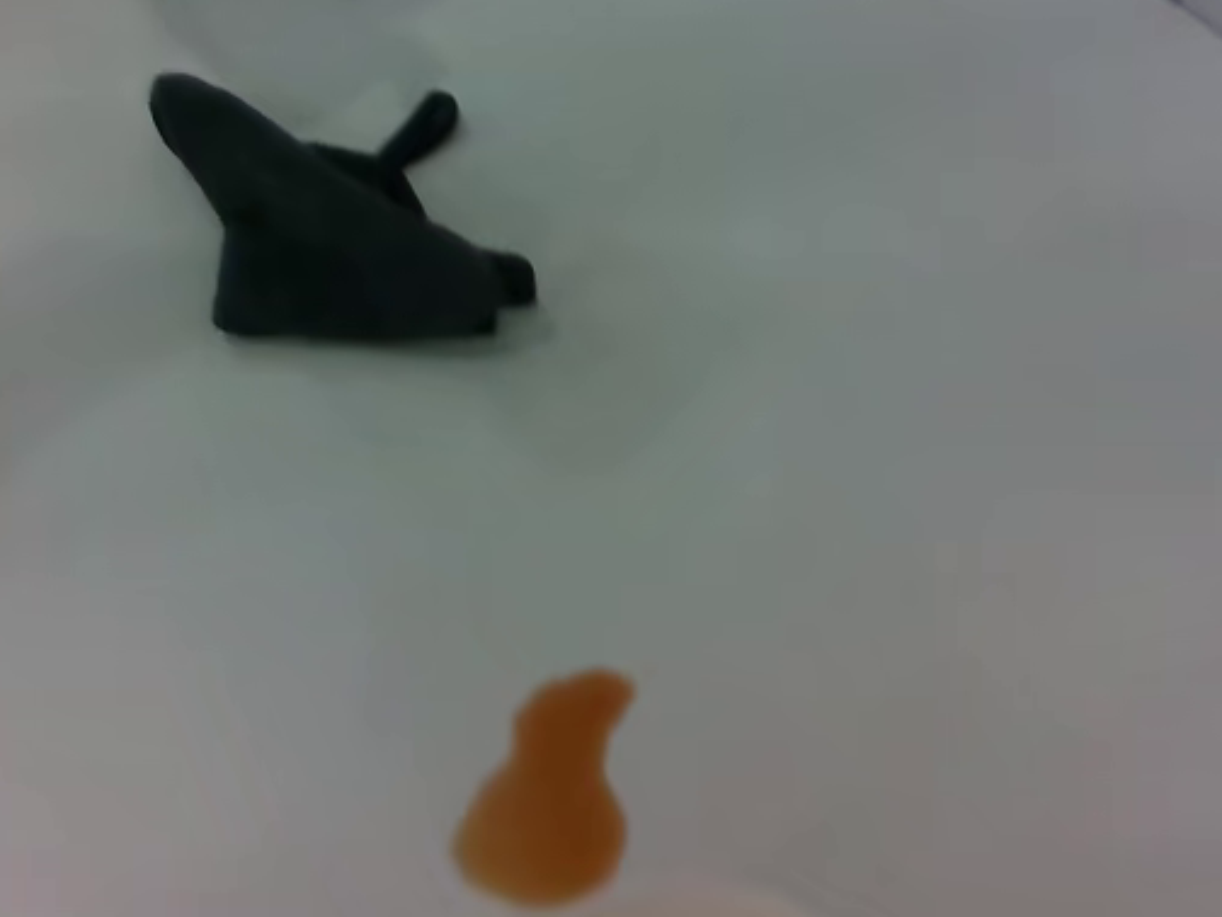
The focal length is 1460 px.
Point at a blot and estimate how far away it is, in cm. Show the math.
Location: (541, 833)
Edges: (508, 761), (625, 819)
Size in the image = sqrt((625 - 508)^2 + (819 - 761)^2) = 131 px
Real size ≈ 3.1 cm
Distance from the camera = focal length * real size / size in the image = 1460 * 3.1 / 131 = 34.5 cm
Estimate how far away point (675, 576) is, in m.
0.390
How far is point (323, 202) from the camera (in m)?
0.454
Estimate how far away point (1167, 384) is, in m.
0.431
